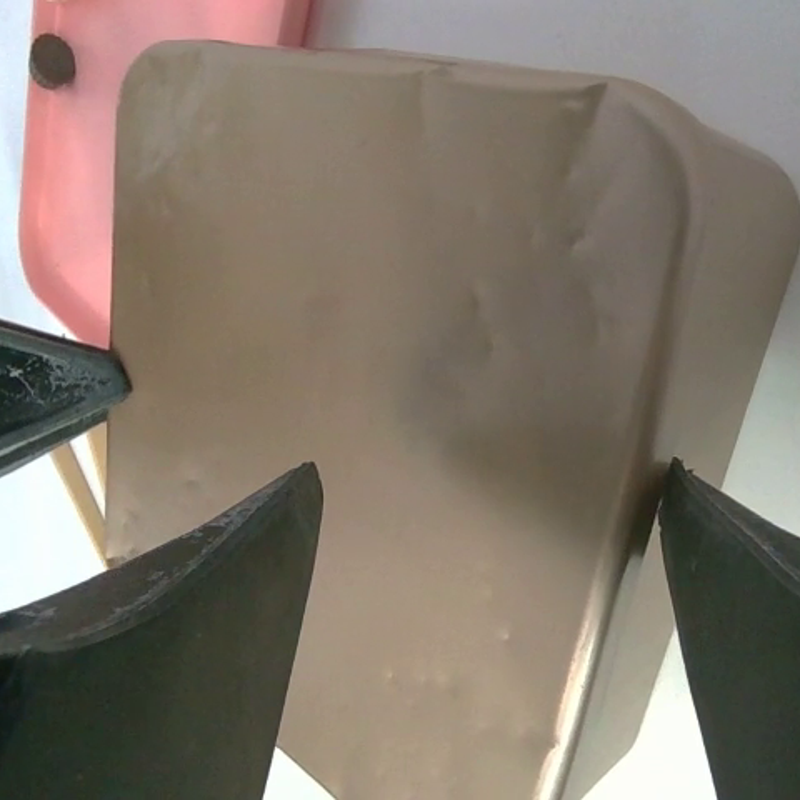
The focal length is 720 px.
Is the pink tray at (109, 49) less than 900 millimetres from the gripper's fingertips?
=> Yes
